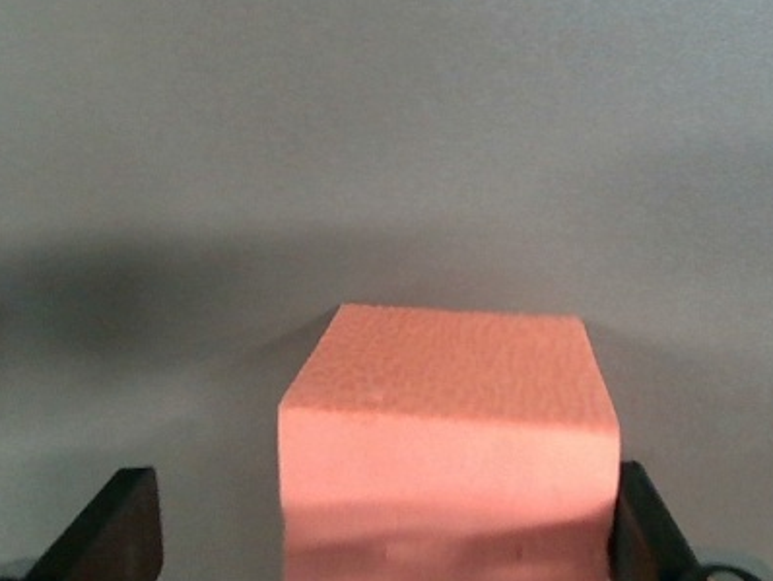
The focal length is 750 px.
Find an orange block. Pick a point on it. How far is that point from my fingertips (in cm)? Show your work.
Where the fingertips would meet: at (383, 473), depth ≈ 16.4 cm
Orange block: at (449, 440), depth ≈ 12.7 cm
Ahead = object depth - fingertip depth = 12.7 - 16.4 = -3.7 cm
Right of the fingertips ≈ 1.4 cm
Down from the fingertips ≈ -1.9 cm
Distance = √(ahead² + right² + down²) = √((-3.7)² + 1.4² + (-1.9)²) = 4.4 cm
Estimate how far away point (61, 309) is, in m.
0.194
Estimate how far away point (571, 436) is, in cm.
12.7
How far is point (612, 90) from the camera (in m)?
0.176
